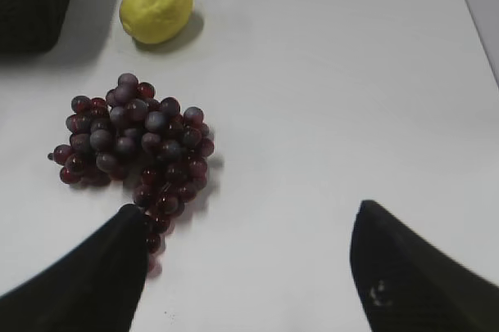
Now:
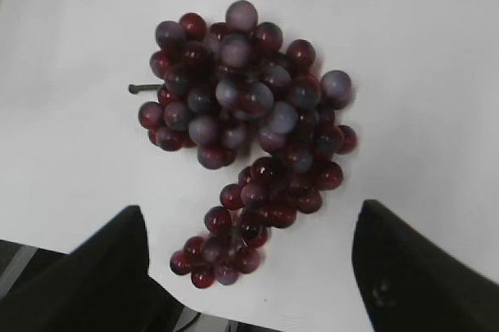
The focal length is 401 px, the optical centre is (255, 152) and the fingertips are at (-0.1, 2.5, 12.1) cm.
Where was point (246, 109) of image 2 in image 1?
[130, 118]
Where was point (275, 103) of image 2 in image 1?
[149, 111]
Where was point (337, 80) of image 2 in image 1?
[193, 111]
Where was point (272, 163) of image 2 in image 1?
[155, 166]
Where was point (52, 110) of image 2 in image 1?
out of view
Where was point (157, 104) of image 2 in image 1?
[69, 146]
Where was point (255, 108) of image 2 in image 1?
[135, 113]
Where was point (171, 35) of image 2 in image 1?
[82, 102]
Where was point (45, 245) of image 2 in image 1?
out of view
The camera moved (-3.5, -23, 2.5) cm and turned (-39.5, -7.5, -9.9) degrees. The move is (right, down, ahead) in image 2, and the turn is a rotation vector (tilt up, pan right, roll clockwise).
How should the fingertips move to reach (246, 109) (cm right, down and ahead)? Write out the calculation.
Same point in image 1: (130, 118)
Lens distortion: small
Without the rotation = (130, 118) rotated by (39.5, 7.5, 9.9) degrees = (190, -259)
Disparity in y = -259 − 109 = -368 px
Pixels from centre = -259 − 152 = -411 px
Depth = (focal length × move down − pixels from centre × move ahead) ÷ disparity = (401 × (-23) − (-411) × 2.5) ÷ (-368) = (-9223 − (-1027.5)) ÷ (-368) = -8195.5 ÷ (-368) = 22.3 cm
Right of the camera = (x − centre x) × depth ÷ focal length = (246 − 255) × 22.3 ÷ 401 = -0.5 cm
Down from the camera = (y − centre y) × depth ÷ focal length = (109 − 152) × 22.3 ÷ 401 = -2.4 cm
Offset = (right, down, depth) − fingertips = (-0.5, -2.4, 22.3) − (-0.1, 2.5, 12.1) = (-0.4, -4.9, 10.2) cm
Between the fingers? no
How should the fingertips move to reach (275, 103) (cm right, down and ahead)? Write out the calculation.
Same point in image 1: (149, 111)
Lens distortion: small
Without the rotation = (149, 111) rotated by (39.5, 7.5, 9.9) degrees = (216, -269)
Disparity in y = -269 − 103 = -372 px
Pixels from centre = -269 − 152 = -421 px
Depth = (focal length × move down − pixels from centre × move ahead) ÷ disparity = (401 × (-23) − (-421) × 2.5) ÷ (-372) = (-9223 − (-1052.5)) ÷ (-372) = -8170.5 ÷ (-372) = 22.0 cm
Right of the camera = (x − centre x) × depth ÷ focal length = (275 − 255) × 22.0 ÷ 401 = 1.1 cm
Down from the camera = (y − centre y) × depth ÷ focal length = (103 − 152) × 22.0 ÷ 401 = -2.7 cm
Offset = (right, down, depth) − fingertips = (1.1, -2.7, 22.0) − (-0.1, 2.5, 12.1) = (1.2, -5.2, 9.9) cm
Between the fingers? no
